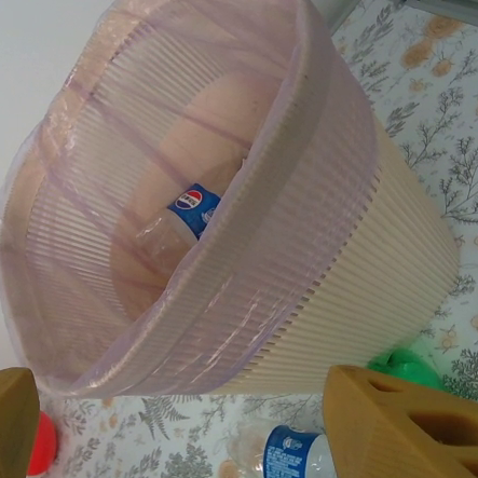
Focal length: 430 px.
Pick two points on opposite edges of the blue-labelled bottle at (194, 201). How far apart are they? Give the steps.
Actual size ~ 12.5 cm
Opposite edges: (150, 258), (226, 163)
Apparent size = sqrt((226 - 150)**2 + (258 - 163)**2) = 122 px
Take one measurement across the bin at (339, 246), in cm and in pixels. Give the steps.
Actual size ~ 24.9 cm
Opposite edges: (6, 321), (368, 100)
Apparent size = sqrt((368 - 6)**2 + (321 - 100)**2) = 424 px
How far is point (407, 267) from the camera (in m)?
0.29
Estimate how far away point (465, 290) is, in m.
0.36
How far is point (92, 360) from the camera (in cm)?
26.3
